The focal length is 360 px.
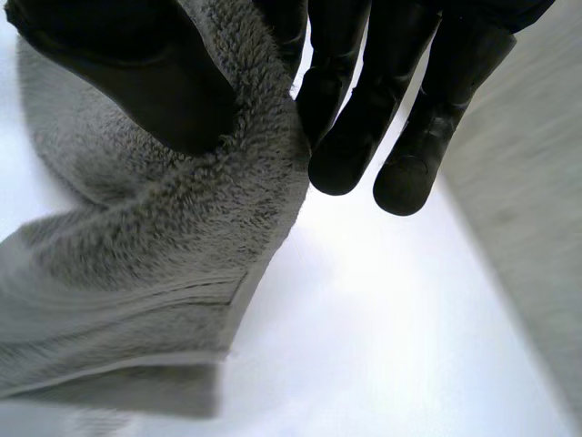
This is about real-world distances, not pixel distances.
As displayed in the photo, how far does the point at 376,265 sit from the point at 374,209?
0.089m

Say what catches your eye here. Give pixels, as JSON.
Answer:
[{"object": "towel", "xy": [154, 254]}]

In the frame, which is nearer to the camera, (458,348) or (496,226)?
(458,348)

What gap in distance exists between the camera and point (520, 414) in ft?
1.694

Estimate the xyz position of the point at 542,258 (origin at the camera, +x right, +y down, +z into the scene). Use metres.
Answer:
(0.443, 0.074, 0.618)

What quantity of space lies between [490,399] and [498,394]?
0.030m

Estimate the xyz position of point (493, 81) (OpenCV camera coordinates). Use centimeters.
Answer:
(37.6, -24.5, 65.0)

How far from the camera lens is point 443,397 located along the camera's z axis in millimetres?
428

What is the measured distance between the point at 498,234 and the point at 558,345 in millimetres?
209

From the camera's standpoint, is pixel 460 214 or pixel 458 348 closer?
pixel 458 348

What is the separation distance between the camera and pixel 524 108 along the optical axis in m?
0.618

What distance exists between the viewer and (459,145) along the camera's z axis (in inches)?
27.76

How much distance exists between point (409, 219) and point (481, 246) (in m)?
0.211

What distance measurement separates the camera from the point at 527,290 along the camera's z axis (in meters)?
0.638

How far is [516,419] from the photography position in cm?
50.5

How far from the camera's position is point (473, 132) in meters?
0.683

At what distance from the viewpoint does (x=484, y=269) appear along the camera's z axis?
65.5cm
